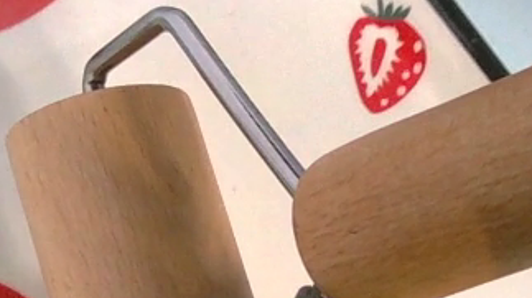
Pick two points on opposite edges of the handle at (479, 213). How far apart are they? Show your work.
True span ≈ 2.7 cm
Opposite edges: (434, 107), (505, 274)
Span in pixels = √((505 − 434)² + (274 − 107)²) = 181 px
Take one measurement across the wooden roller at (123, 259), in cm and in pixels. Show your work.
True span ≈ 3.7 cm
Opposite edges: (45, 283), (231, 228)
Span in pixels = √((231 − 45)² + (283 − 228)²) = 194 px
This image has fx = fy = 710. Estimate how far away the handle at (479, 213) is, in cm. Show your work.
Distance = focal length × true span ÷ span in pixels = 710 × 2.7 ÷ 181 = 10.6 cm
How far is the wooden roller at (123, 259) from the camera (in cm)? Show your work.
Distance = focal length × true span ÷ span in pixels = 710 × 3.7 ÷ 194 = 13.5 cm
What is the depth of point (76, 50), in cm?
20.9
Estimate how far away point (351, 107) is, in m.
0.245
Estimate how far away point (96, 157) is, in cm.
13.4
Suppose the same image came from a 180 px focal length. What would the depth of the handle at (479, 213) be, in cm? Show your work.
Distance = focal length × true span ÷ span in pixels = 180 × 2.7 ÷ 181 = 2.7 cm
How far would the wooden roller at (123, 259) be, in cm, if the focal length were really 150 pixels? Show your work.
Distance = focal length × true span ÷ span in pixels = 150 × 3.7 ÷ 194 = 2.9 cm
